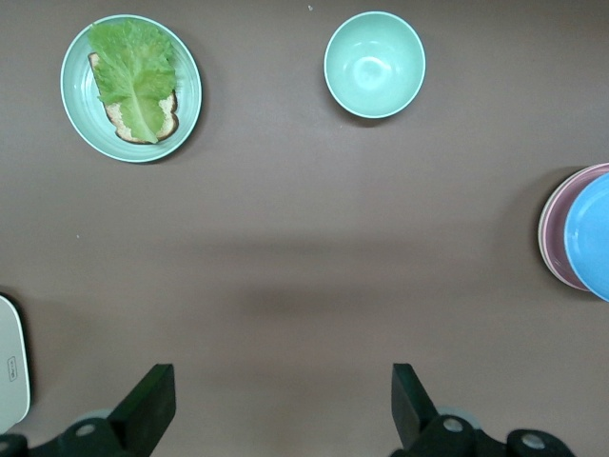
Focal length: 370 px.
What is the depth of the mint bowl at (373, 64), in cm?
50.9
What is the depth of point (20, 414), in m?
0.608
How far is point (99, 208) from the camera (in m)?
0.569
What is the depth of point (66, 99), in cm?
52.5
